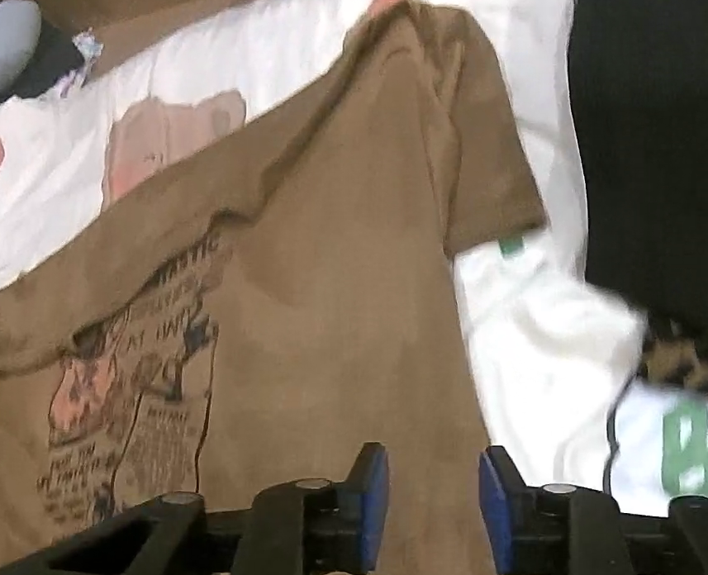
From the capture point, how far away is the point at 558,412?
0.891 ft

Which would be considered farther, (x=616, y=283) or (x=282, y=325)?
(x=282, y=325)

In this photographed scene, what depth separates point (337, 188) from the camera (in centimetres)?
40.2

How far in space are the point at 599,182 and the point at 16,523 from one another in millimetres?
513

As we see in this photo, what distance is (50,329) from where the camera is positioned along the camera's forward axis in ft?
1.642

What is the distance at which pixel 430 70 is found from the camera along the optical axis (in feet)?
1.271

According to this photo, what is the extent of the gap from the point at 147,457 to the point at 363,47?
13.13 inches

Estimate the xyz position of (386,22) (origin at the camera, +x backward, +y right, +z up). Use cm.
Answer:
(-41.4, 1.9, 19.4)

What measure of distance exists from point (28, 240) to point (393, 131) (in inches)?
20.15

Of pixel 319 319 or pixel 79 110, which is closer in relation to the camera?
pixel 319 319

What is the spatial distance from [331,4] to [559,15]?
0.232 m

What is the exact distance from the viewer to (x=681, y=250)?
9.15 inches

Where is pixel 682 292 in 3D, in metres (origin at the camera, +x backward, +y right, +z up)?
(-0.238, 0.143, -0.001)

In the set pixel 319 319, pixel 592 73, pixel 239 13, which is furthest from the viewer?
pixel 239 13

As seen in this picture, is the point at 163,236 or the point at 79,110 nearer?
the point at 163,236

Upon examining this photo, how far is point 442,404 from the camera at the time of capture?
30.6 centimetres

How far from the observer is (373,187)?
382 millimetres

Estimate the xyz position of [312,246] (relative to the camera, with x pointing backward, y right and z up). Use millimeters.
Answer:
(-395, -27, 27)

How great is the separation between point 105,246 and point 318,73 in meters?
0.231

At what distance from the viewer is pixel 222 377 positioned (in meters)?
0.398

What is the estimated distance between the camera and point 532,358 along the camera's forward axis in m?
0.288

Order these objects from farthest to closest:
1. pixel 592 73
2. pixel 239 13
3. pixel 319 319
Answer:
pixel 239 13, pixel 319 319, pixel 592 73
